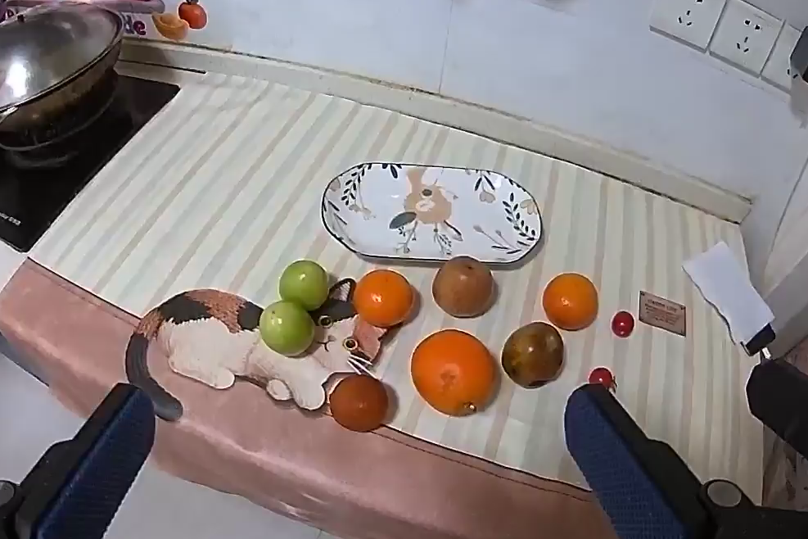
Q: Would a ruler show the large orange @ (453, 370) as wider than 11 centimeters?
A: no
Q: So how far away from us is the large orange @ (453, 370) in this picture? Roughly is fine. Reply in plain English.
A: The image puts the large orange @ (453, 370) at a depth of 44 centimeters.
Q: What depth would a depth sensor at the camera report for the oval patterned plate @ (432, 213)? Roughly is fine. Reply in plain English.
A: Measured from the camera, the oval patterned plate @ (432, 213) is 64 centimeters away.
